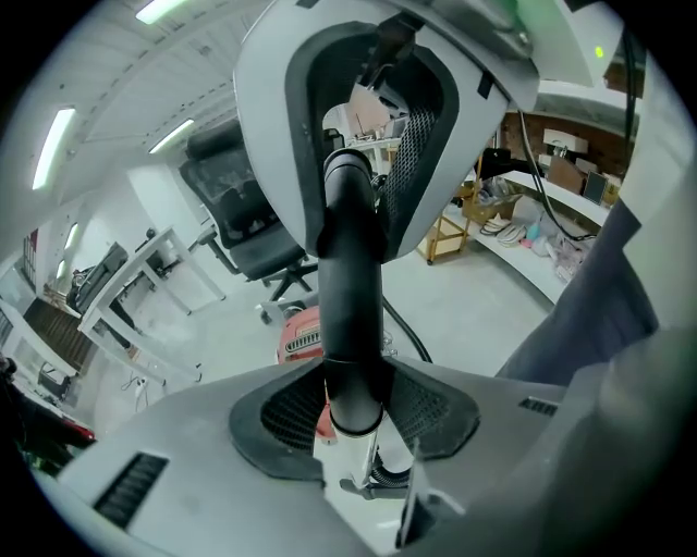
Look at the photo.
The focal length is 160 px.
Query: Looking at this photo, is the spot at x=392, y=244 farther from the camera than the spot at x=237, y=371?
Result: No
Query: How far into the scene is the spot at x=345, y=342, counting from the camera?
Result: The spot at x=345, y=342 sits about 3.1 in away.
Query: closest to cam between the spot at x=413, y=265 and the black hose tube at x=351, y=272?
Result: The black hose tube at x=351, y=272 sits closer.
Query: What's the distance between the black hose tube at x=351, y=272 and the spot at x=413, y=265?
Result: Best guess: 42.2 in.
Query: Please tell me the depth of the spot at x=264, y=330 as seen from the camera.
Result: Approximately 36.6 in.
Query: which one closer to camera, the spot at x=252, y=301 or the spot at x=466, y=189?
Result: The spot at x=466, y=189 is closer to the camera.
